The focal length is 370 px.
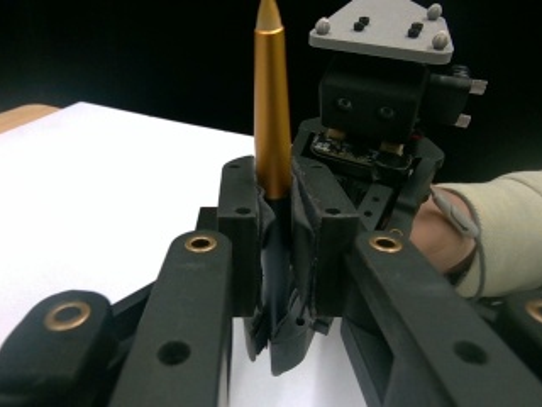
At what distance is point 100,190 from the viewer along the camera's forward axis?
370 millimetres

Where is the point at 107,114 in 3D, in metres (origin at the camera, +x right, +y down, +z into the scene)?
(-0.259, -0.141, 0.562)

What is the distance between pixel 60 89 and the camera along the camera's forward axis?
45.21 inches

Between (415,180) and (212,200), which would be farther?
(212,200)

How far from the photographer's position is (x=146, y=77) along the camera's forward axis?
0.984 meters

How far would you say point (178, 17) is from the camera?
0.877 m

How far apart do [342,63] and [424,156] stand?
62mm

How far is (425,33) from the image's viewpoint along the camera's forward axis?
162mm

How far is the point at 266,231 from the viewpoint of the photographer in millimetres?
97

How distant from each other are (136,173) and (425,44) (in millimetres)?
339

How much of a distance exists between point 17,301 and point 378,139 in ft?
0.822

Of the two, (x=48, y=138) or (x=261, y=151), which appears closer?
(x=261, y=151)

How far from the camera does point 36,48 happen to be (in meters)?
1.117

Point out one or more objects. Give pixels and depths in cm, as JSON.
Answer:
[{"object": "gold barrel", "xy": [271, 109], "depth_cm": 9.6}]

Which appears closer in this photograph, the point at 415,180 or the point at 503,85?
the point at 415,180

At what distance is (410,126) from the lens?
17.0cm

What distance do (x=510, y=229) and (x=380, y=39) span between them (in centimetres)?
16.2

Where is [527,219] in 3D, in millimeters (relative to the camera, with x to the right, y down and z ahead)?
(169, 11, 254)
